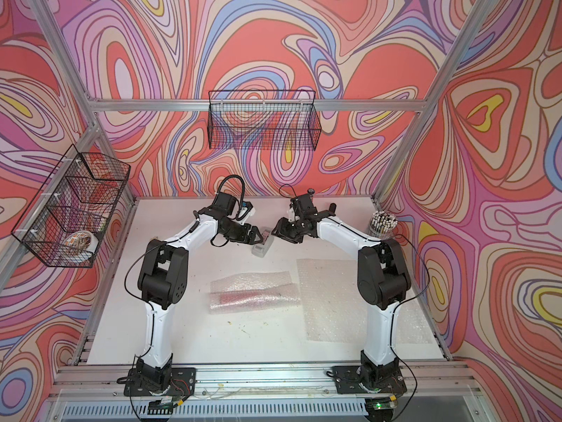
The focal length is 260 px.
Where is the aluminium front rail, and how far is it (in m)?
(304, 394), 0.734 m
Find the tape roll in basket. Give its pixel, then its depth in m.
(86, 240), 0.727 m
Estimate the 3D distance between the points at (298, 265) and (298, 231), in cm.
21.1
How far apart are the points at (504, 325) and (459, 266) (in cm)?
18.4
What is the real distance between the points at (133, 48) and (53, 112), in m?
0.310
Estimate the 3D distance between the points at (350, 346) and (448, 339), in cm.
33.6
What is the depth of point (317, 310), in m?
0.886
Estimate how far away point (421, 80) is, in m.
0.867
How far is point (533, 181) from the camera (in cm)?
59.0
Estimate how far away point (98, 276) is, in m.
0.998
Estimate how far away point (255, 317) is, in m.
0.869
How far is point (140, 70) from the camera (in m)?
0.846
